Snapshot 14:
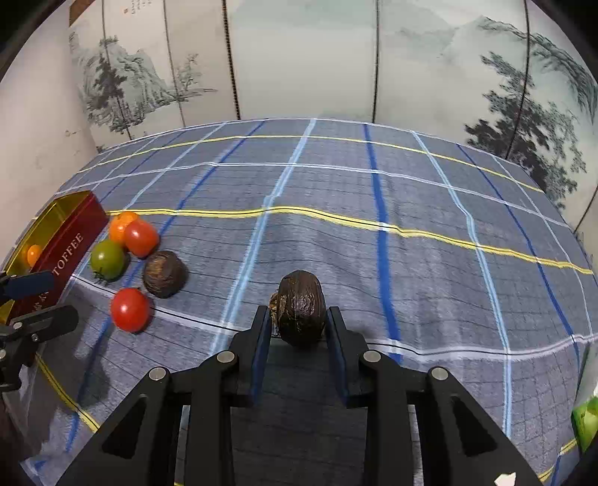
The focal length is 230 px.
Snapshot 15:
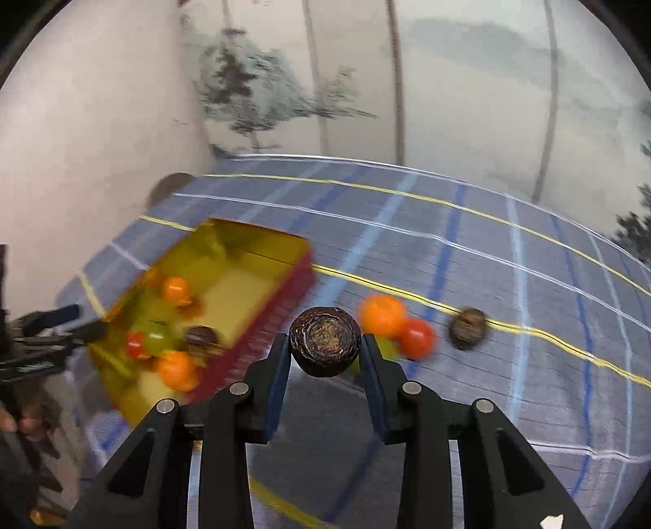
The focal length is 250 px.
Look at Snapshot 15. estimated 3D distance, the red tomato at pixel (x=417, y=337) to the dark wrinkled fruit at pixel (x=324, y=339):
3.9 inches.
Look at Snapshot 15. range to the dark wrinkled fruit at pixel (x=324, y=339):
4.4 inches.
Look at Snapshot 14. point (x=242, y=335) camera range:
3.6 inches.
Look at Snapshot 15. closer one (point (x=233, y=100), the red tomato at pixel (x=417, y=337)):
The red tomato at pixel (x=417, y=337).
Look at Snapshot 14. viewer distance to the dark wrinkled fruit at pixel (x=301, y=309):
4.0 inches.
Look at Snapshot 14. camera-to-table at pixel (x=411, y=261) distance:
6.4 inches.
